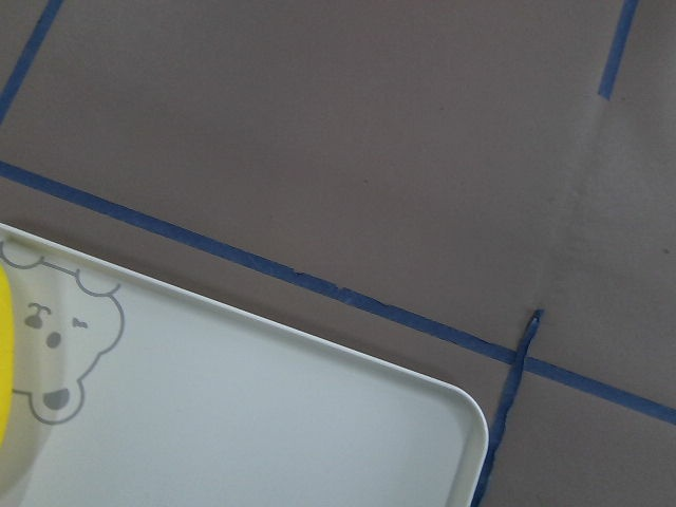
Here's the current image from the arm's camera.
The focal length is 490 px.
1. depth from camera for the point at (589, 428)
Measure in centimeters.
33.5 centimeters
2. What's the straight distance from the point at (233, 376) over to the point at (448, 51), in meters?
0.281 meters
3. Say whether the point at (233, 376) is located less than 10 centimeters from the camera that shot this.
nope
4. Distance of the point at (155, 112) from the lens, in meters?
0.349 meters
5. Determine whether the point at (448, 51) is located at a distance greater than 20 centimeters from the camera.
yep
